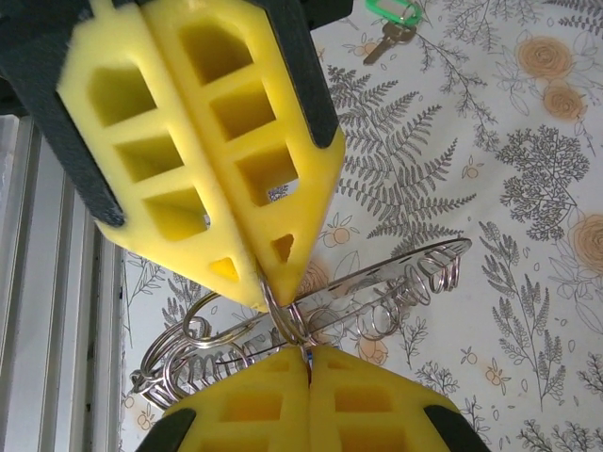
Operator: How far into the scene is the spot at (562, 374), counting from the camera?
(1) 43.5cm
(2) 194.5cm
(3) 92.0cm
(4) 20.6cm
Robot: 4
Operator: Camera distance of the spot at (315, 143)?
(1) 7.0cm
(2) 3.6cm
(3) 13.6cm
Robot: 1
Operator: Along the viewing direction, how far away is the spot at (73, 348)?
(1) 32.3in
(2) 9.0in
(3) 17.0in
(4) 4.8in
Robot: 2
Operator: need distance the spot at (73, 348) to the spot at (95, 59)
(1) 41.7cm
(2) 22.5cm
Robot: 2
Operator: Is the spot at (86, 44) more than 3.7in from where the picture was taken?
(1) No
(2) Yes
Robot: 1
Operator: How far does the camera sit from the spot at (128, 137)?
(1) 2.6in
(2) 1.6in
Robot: 1
